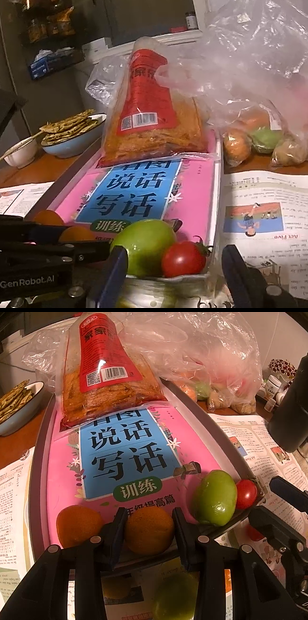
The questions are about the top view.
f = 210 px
- distance camera to the green fruit @ x=145, y=249 (inches): 5
- measured distance the green fruit @ x=145, y=249 to the point at x=121, y=126 (inches): 9
- camera proximity the point at x=64, y=203 vs the point at x=121, y=126: point at x=64, y=203
- lens-to-point at x=242, y=82 distance (inches): 10
- the point at x=158, y=283 vs the point at x=294, y=195 nearer camera: point at x=158, y=283
- the point at x=294, y=195 / the point at x=124, y=157 distance (inches): 10
